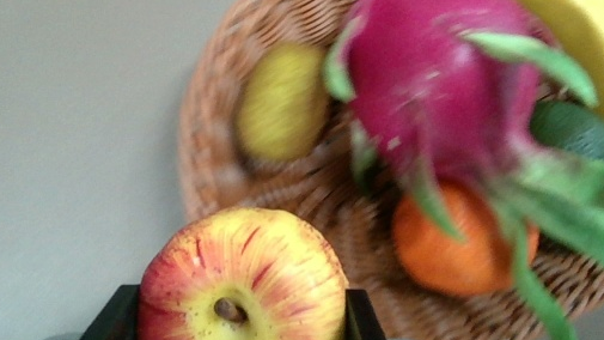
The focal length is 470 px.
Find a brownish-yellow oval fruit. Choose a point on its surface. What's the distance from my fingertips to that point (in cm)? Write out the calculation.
Where the fingertips would meet: pixel (242, 324), depth ≈ 16.4 cm
Brownish-yellow oval fruit: pixel (282, 113), depth ≈ 23.9 cm
Forward = object depth - fingertip depth = 23.9 - 16.4 = 7.5 cm
Right of the fingertips ≈ 1.6 cm
Down from the fingertips ≈ -8.1 cm
Total distance = sqrt(forward^2 + right^2 + down^2) = sqrt(7.5^2 + 1.6^2 + (-8.1)^2) = 11.2 cm
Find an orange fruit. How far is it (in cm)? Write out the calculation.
Position in the image: (450, 266)
Opposite edges: (395, 249), (499, 231)
Size in the image = sqrt((499 - 395)^2 + (249 - 231)^2) = 106 px
True size ≈ 5.3 cm
Depth = focal length * true size / size in the image = 470 * 5.3 / 106 = 23.5 cm
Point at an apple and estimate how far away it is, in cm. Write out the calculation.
Position in the image: (242, 308)
Opposite edges: (138, 319), (343, 319)
Size in the image = 343 - 138 = 205 px
True size ≈ 6.2 cm
Depth = focal length * true size / size in the image = 470 * 6.2 / 205 = 14.2 cm
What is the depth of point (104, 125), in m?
0.301
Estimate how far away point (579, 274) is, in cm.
26.4
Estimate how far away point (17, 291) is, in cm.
28.9
